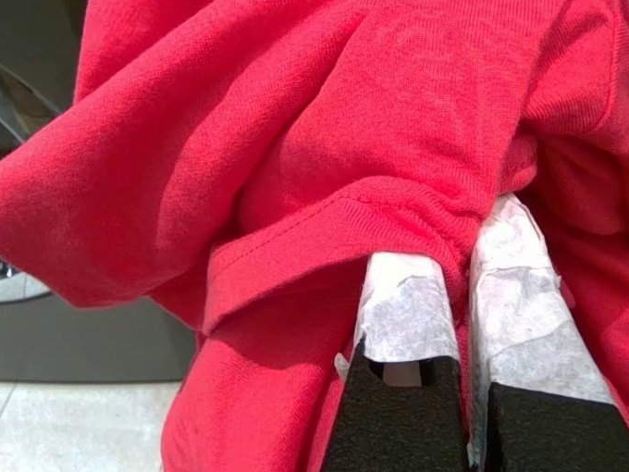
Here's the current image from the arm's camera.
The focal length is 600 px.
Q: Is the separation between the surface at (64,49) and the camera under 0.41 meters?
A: no
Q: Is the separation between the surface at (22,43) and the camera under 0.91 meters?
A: yes
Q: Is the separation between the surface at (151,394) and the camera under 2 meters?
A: yes
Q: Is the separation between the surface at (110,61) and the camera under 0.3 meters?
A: yes
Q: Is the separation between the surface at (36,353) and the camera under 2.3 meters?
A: yes
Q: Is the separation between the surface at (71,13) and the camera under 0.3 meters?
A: no
